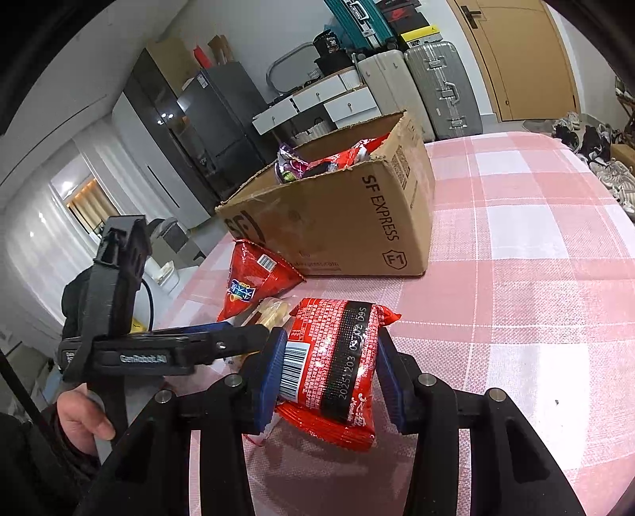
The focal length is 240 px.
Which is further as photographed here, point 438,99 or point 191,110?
point 191,110

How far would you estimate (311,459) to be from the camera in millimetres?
135

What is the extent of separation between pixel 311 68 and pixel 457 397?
99.70 inches

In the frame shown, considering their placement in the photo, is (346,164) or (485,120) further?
(485,120)

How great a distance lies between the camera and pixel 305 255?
0.805 ft

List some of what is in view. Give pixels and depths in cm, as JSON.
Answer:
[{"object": "bench", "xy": [516, 278], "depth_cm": 15.4}, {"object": "red packet", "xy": [333, 357], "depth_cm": 10.8}, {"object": "open box", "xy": [357, 222], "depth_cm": 18.4}]

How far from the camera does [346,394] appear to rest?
0.098m

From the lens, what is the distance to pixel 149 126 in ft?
7.025

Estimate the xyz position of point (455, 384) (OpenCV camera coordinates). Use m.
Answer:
(0.081, 0.070, 0.131)

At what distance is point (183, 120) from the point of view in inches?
79.97

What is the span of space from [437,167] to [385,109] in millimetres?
1542

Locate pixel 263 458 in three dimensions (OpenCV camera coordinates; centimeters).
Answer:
(-5.1, 14.3, 14.6)

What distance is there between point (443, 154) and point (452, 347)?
0.346m

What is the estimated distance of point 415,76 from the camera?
1.165 meters

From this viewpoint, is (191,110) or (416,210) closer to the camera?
(416,210)

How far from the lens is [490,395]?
6.3 centimetres

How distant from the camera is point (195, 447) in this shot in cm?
17.4

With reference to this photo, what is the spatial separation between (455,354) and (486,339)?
0.025 meters
